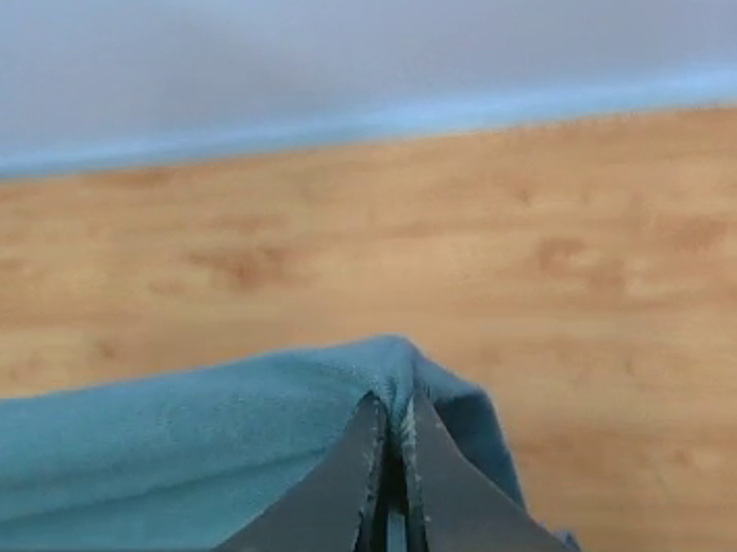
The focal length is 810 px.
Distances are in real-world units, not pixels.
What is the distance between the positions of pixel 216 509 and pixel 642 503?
18.57 inches

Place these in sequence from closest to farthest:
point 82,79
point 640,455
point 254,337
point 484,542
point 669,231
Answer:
point 484,542
point 640,455
point 669,231
point 254,337
point 82,79

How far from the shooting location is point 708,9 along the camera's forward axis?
2.176ft

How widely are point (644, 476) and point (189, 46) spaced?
586 millimetres

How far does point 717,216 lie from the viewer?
25.91 inches

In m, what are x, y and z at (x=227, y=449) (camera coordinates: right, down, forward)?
(-0.029, 0.036, 0.166)

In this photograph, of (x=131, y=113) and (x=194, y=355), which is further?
(x=131, y=113)

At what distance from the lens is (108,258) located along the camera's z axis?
0.89 m

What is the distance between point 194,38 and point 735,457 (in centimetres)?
61.8

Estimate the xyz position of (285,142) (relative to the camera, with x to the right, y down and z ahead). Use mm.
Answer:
(-90, -146, 891)

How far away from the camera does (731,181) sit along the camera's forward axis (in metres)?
0.67

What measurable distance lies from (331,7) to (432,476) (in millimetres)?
697

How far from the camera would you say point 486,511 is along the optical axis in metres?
0.09

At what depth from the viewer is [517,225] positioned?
2.376 ft

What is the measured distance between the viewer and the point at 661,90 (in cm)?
73.5

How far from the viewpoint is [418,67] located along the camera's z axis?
0.79m

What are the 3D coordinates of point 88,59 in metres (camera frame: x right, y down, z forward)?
(-0.293, -0.227, 0.859)

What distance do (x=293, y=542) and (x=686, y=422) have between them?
0.57 metres

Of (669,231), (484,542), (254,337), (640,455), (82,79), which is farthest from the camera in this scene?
(82,79)

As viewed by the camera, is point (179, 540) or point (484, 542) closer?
point (484, 542)

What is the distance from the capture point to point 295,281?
0.78 meters

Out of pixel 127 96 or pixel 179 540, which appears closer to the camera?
pixel 179 540

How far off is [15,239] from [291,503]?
3.179 feet
